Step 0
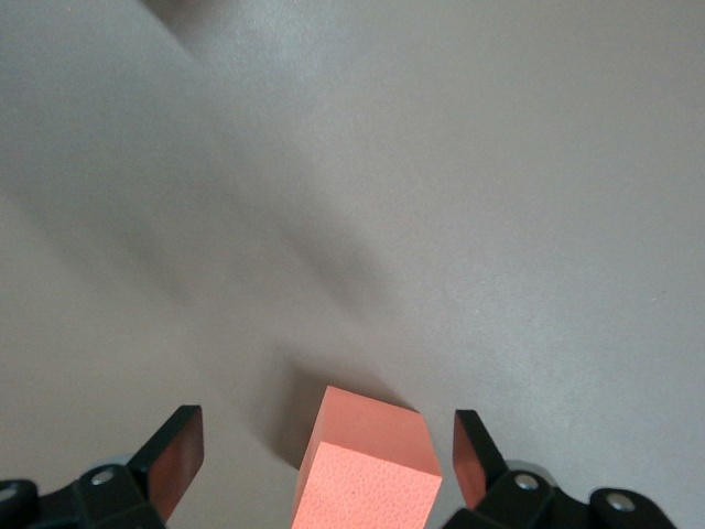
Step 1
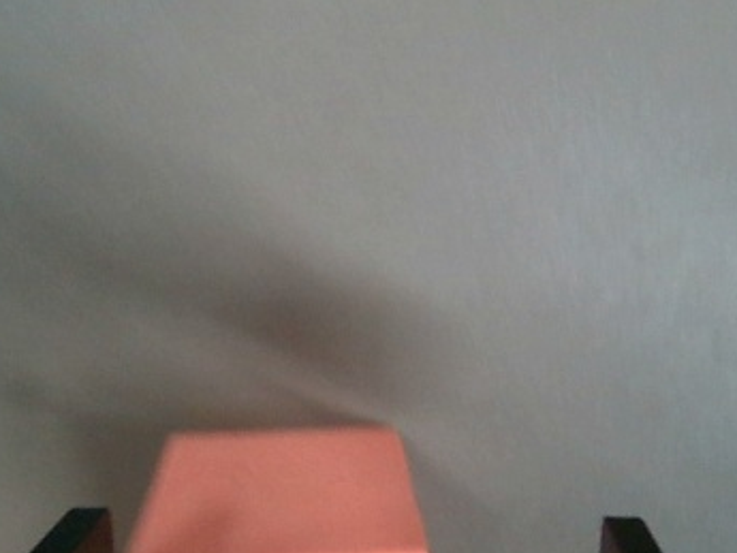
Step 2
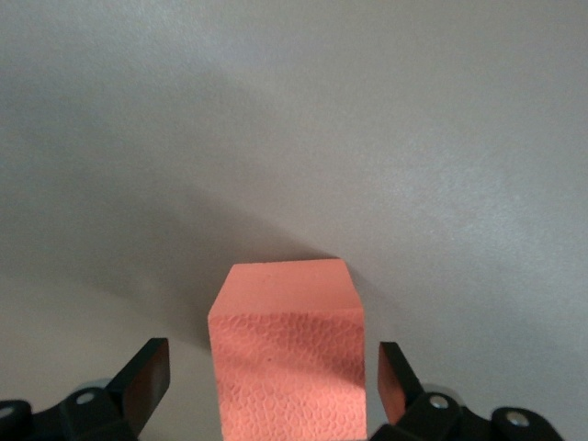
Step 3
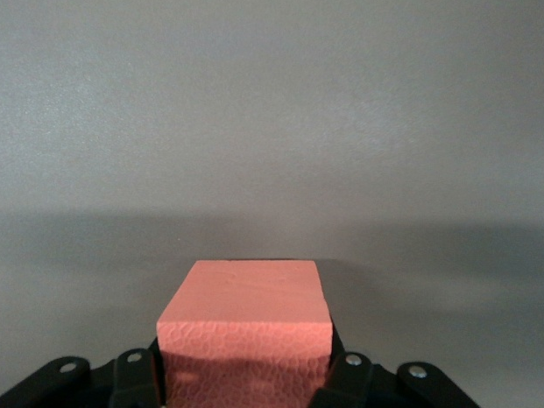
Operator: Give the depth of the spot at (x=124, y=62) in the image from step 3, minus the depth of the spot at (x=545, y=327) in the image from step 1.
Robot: -3.6 centimetres
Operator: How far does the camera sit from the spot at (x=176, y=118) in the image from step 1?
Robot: 20.2 centimetres
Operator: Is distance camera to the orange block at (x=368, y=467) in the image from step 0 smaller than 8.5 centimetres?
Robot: No
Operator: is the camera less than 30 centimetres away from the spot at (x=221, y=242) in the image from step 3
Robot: Yes
